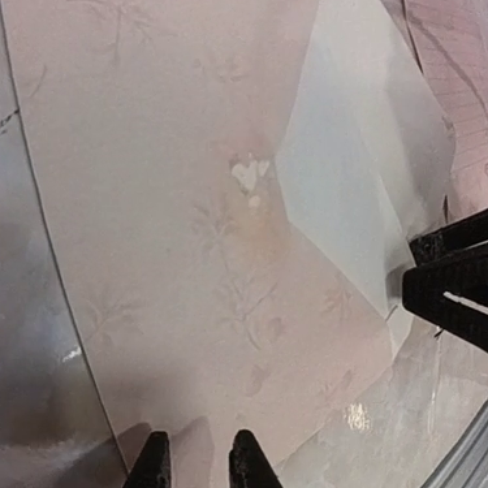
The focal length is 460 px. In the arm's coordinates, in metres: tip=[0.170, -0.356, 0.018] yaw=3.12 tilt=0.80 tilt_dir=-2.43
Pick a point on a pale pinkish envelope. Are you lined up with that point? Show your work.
Pale pinkish envelope: pixel (158, 31)
Where the gripper would land if lowered vertically: (166, 429)
Offset right in the picture ≈ -0.001 m
Offset up in the picture ≈ 0.098 m
Picture right, in the arm's axes = (cos(yaw), sin(yaw)) = (cos(3.12), sin(3.12)) = (-1.000, 0.022)
Picture up, in the arm's axes = (-sin(yaw), cos(yaw)) = (-0.022, -1.000)
Move = offset right × picture right + offset up × picture up = -0.001 × (-1.000, 0.022) + 0.098 × (-0.022, -1.000) = (-0.001, -0.098) m
Goal = tip + move = (0.170, -0.356) + (-0.001, -0.098) = (0.169, -0.454) m
Distance to move = √((-0.001)² + (-0.098)²) = 0.098 m
Lined up (within 0.02 m)? 0.098 ≥ 0.02, so no
